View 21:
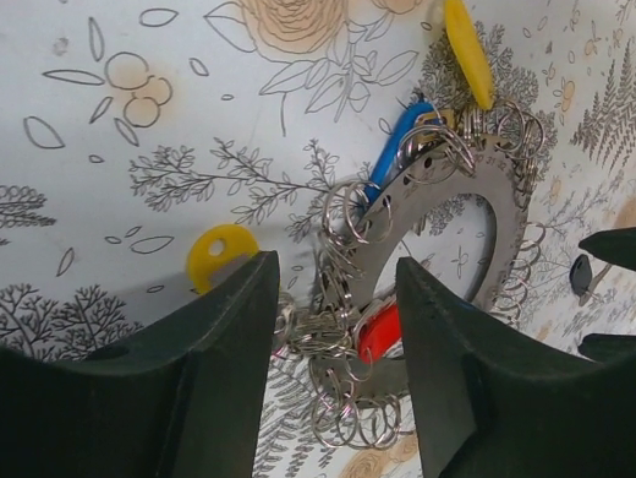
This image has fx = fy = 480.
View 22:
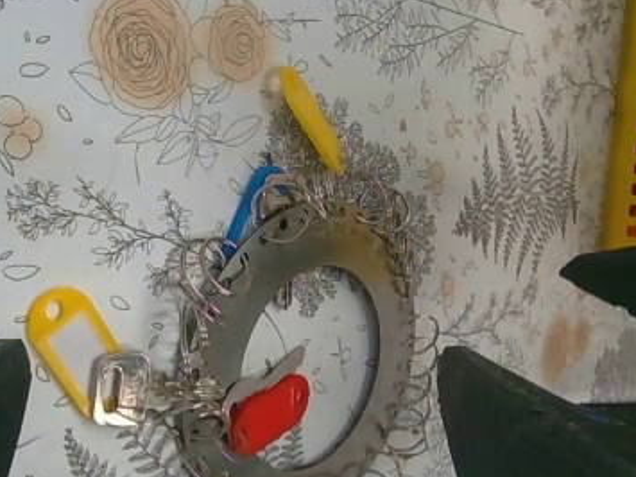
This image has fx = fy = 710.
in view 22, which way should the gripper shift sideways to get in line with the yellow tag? left
